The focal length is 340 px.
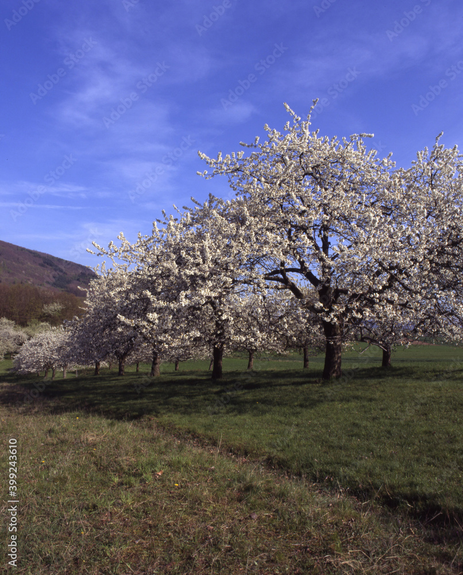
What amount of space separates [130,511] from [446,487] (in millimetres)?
6640

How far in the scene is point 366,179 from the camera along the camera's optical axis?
17.2m

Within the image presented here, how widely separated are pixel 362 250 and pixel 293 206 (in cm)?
461

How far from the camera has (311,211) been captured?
1555 centimetres

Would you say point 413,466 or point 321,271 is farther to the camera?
point 321,271

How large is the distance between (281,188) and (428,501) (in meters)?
13.5

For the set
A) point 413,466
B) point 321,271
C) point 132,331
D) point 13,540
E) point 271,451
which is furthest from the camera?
point 132,331

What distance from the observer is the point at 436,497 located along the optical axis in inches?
279

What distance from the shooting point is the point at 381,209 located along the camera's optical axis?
56.3 ft

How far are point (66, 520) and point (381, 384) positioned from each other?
15.2 m

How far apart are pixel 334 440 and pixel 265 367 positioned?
28601 millimetres

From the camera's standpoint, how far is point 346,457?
952 centimetres

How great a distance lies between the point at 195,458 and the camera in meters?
8.88

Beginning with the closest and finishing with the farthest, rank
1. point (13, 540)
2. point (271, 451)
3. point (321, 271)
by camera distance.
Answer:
point (13, 540) → point (271, 451) → point (321, 271)

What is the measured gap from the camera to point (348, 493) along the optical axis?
777 cm

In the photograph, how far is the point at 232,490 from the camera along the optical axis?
715 centimetres

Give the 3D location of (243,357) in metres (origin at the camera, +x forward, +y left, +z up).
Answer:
(59.56, -2.08, -12.43)

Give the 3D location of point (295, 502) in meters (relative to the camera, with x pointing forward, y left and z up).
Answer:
(6.60, -1.25, -4.20)

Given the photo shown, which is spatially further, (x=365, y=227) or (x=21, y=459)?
(x=365, y=227)

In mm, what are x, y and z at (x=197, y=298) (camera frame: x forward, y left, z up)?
(13867, 1382, -437)

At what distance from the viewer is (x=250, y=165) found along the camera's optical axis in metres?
18.2

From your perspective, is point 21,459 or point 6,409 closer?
point 21,459

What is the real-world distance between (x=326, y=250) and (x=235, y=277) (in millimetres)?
5973
